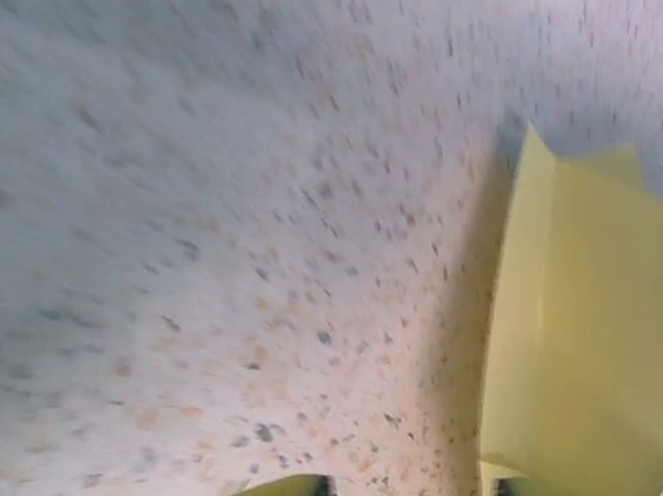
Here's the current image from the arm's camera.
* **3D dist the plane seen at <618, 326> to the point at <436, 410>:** 7 centimeters
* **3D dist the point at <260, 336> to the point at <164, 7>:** 7 centimeters
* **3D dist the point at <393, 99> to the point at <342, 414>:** 8 centimeters
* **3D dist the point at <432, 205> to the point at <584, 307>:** 7 centimeters
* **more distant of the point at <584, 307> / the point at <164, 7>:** the point at <584, 307>
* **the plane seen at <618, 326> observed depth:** 19 centimeters
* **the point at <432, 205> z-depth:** 18 centimeters
